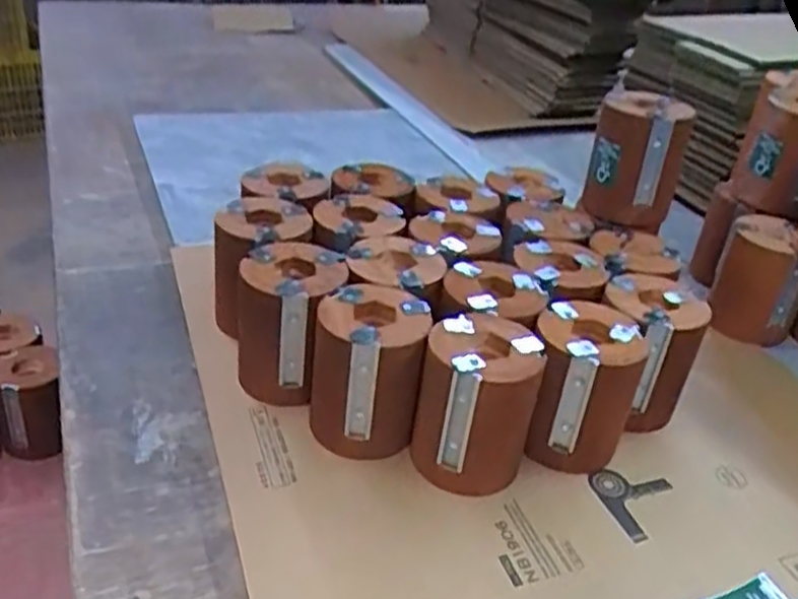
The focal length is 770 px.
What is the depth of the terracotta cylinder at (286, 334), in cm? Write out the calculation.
Endpoints: (307, 242), (256, 400)
Physical size ≈ 12.7 cm
Apparent size = √((307 − 256)² + (400 − 242)²) = 166 px
Depth = focal length × physical size / apparent size = 770 × 12.7 / 166 = 58.9 cm
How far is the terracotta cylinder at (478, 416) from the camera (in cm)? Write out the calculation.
Endpoints: (495, 315), (459, 495)
Physical size ≈ 12.7 cm
Apparent size = √((495 − 459)² + (495 − 315)²) = 184 px
Depth = focal length × physical size / apparent size = 770 × 12.7 / 184 = 53.1 cm
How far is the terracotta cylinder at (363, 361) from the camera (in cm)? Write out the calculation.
Endpoints: (380, 285), (351, 459)
Physical size ≈ 12.6 cm
Apparent size = √((380 − 351)² + (459 − 285)²) = 176 px
Depth = focal length × physical size / apparent size = 770 × 12.6 / 176 = 55.1 cm
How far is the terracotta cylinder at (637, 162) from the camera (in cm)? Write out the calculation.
Endpoints: (653, 93), (617, 225)
Physical size ≈ 12.8 cm
Apparent size = √((653 − 617)² + (225 − 93)²) = 137 px
Depth = focal length × physical size / apparent size = 770 × 12.8 / 137 = 71.9 cm
